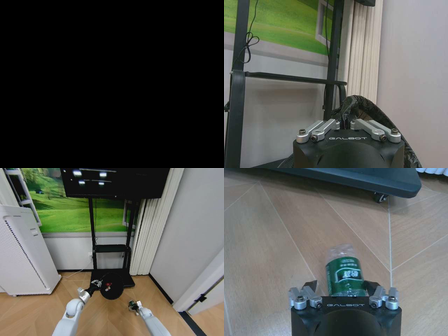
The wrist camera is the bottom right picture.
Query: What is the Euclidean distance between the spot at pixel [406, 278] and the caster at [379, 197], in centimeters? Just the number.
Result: 24.5
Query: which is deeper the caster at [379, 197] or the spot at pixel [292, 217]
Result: caster at [379, 197]
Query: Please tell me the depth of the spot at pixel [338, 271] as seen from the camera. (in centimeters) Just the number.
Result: 19.5
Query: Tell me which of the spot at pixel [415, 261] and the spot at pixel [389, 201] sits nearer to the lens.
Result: spot at pixel [415, 261]
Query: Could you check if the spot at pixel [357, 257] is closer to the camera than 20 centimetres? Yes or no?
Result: No.
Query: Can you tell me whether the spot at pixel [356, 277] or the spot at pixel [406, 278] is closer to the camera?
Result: spot at pixel [356, 277]
